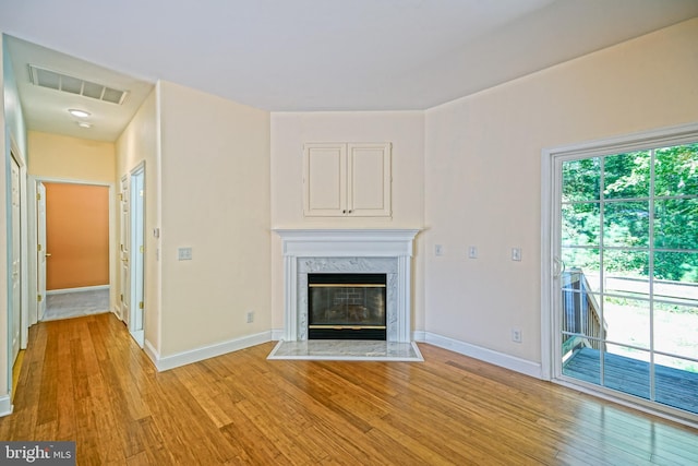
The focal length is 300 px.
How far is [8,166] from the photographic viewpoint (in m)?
2.23

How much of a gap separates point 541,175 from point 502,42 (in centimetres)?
115

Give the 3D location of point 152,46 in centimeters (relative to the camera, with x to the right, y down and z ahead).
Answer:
(-150, -142, 229)

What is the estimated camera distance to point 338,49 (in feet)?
7.61

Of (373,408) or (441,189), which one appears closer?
(373,408)

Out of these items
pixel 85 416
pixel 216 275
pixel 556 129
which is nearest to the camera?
pixel 85 416

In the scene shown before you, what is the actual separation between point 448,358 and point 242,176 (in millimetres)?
2950

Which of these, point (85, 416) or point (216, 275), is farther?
point (216, 275)

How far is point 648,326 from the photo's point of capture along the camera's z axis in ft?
7.34

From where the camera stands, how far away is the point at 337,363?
2.97 metres

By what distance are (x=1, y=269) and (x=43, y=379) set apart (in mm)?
1158

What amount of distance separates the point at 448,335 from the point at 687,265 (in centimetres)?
199

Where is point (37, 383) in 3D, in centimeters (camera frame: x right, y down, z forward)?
(-266, 129, 257)

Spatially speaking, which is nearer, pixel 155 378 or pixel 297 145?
pixel 155 378

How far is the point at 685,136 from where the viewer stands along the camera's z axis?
80.8 inches

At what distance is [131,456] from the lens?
176cm

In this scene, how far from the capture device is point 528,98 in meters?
2.73

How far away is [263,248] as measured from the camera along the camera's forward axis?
11.6 ft

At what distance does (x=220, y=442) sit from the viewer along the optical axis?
74.0 inches

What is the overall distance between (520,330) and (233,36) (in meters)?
3.41

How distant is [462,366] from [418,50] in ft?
9.29

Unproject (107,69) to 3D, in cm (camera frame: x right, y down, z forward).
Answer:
(-210, -142, 262)

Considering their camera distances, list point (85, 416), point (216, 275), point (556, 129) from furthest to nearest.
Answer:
point (216, 275), point (556, 129), point (85, 416)
